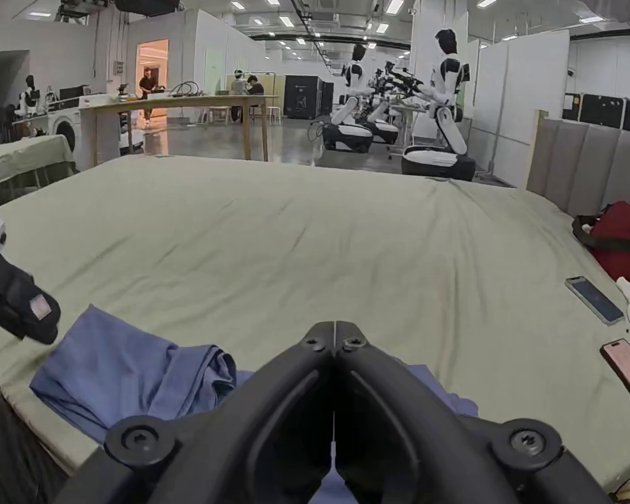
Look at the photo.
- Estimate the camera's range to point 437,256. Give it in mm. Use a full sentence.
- The distance between the lens and point 437,256 is 516 millimeters.
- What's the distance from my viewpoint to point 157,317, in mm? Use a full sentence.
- In camera coordinates, point 157,317 has a depth of 340 millimeters.
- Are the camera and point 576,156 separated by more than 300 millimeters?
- Yes
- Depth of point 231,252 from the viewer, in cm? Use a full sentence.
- The distance between the lens and point 231,252 is 50.2 centimeters.
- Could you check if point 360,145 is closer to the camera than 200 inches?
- Yes
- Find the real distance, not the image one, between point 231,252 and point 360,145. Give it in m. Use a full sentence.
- Going straight from point 231,252 to point 360,145 covers 3.551 meters.
